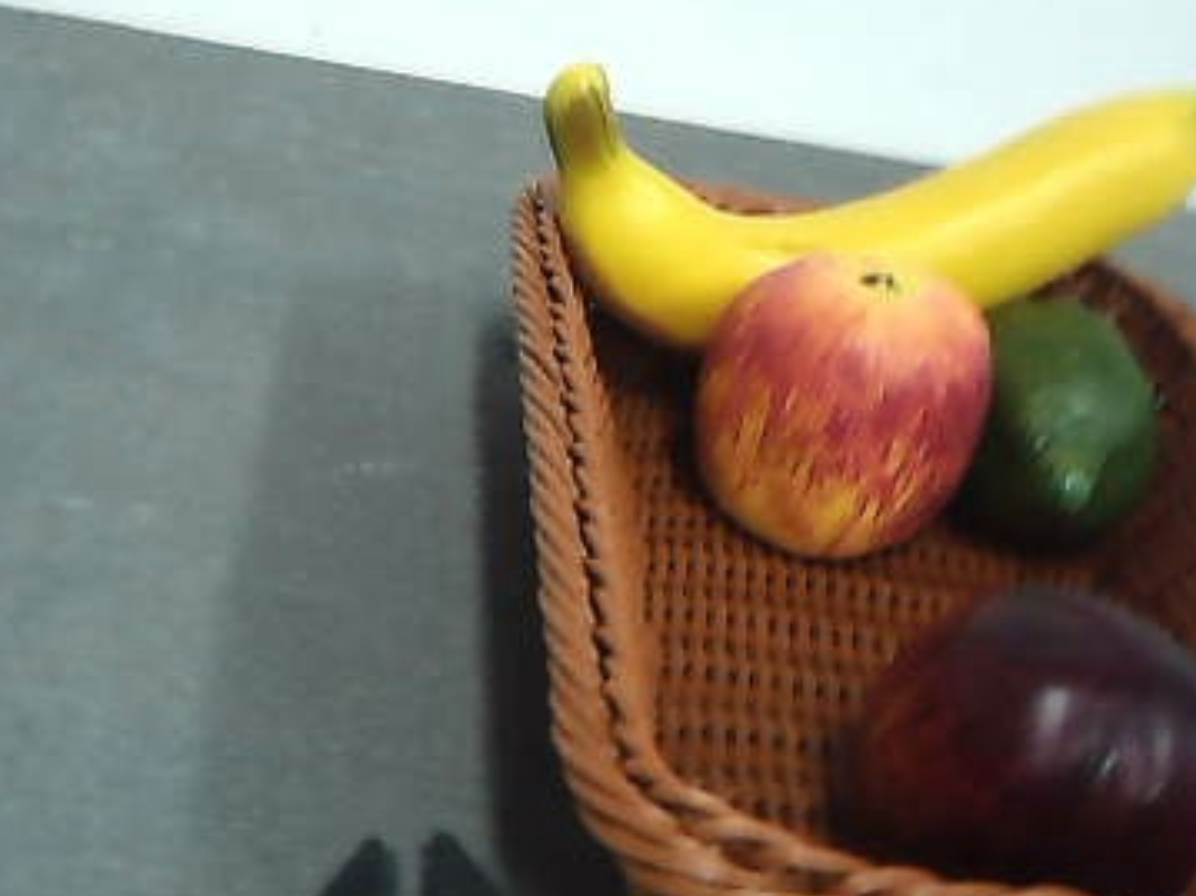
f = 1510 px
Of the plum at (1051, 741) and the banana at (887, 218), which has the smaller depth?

plum

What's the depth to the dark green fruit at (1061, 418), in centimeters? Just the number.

37.8

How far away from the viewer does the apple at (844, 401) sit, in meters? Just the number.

0.350

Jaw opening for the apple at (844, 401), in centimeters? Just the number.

6.9

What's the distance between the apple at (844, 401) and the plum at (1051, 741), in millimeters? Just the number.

117

